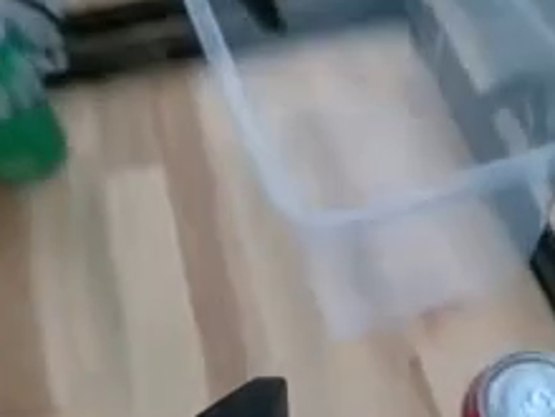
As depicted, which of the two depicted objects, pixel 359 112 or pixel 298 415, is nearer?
pixel 298 415

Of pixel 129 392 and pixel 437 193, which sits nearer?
pixel 437 193

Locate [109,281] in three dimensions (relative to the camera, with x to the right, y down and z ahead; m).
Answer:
(-0.112, 0.051, 0.572)

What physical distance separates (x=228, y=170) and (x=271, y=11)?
1.204 feet

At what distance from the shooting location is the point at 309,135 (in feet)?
2.11

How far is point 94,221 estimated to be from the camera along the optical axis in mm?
609

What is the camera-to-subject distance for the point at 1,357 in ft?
1.78

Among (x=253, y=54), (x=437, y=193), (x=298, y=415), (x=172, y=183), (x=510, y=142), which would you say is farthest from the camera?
(x=253, y=54)

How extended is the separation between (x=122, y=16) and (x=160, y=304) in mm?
290

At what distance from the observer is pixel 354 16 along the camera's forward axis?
2.317 feet

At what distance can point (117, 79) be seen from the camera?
2.311 ft

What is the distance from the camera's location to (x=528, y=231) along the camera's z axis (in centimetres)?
47.4

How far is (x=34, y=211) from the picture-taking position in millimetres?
620

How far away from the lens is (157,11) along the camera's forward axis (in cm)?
73.3

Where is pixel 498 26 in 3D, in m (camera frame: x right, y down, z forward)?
(0.141, -0.115, 0.515)

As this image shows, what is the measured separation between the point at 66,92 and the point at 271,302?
273mm

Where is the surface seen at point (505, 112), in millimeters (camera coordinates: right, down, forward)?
(152, -64, 536)

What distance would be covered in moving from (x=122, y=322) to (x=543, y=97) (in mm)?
304

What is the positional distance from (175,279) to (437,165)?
0.690 ft

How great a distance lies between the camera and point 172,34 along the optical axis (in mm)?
713

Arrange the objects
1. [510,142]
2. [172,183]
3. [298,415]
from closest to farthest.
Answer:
[298,415]
[510,142]
[172,183]

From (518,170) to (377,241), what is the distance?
0.266 ft
